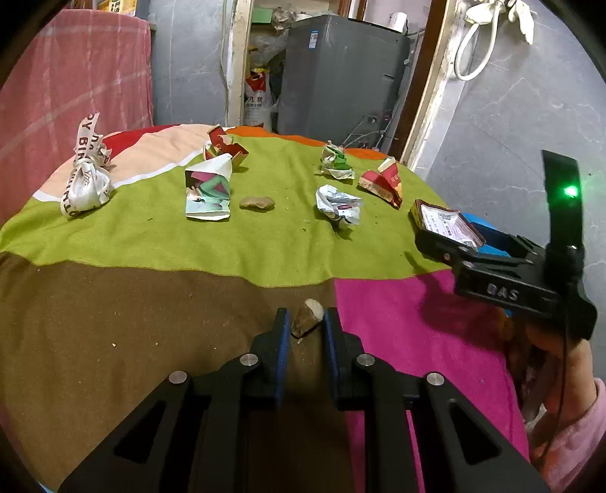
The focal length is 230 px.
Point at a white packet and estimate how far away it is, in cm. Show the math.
Position in the image: (339, 206)
Edges: (316, 197), (359, 216)
Size in pixels = √((359 − 316)² + (216 − 197)²) = 47 px
Actual size ≈ 3.8 cm
Depth = focal length × actual size ÷ size in pixels = 230 × 3.8 ÷ 47 = 18.6 cm
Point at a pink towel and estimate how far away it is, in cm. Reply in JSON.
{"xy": [411, 322], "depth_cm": 13.9}
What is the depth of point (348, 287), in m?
0.14
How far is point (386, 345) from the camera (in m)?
0.12
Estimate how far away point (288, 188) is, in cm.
21.5
